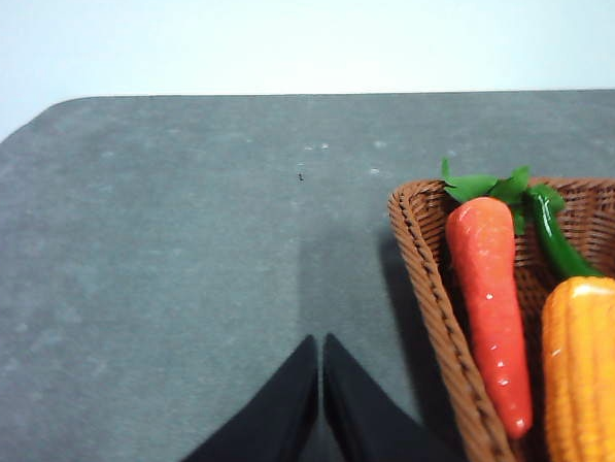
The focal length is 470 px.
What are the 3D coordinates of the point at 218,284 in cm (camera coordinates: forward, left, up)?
(34.2, 6.4, -3.8)

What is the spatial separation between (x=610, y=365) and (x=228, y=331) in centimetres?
20.9

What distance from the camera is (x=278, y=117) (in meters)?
0.64

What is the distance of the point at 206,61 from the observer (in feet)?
2.29

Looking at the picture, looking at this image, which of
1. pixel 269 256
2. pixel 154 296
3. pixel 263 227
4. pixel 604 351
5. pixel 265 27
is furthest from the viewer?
pixel 265 27

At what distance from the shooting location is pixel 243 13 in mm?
662

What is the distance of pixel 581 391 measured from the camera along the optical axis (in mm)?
191

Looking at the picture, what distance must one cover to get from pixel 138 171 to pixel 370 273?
0.28 metres

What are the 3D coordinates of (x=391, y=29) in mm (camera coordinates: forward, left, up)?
(681, -123, 293)

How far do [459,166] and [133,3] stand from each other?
492 mm

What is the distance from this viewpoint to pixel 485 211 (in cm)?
28.2

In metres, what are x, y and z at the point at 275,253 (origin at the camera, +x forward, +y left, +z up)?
(0.373, 0.025, -0.018)

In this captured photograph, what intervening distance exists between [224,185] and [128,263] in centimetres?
14.0

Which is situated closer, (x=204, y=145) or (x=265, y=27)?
(x=204, y=145)

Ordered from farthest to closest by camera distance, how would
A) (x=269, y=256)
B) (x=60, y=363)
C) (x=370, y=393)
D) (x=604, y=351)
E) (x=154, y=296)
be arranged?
(x=269, y=256), (x=154, y=296), (x=60, y=363), (x=604, y=351), (x=370, y=393)

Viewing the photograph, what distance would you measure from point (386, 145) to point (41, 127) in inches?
17.20

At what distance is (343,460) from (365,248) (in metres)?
0.30

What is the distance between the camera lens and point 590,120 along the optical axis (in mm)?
622

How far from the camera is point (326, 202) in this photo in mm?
442

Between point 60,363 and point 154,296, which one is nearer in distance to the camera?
point 60,363

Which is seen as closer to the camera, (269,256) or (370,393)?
(370,393)

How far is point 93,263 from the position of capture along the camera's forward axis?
0.36 metres

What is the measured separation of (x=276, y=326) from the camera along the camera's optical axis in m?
0.30
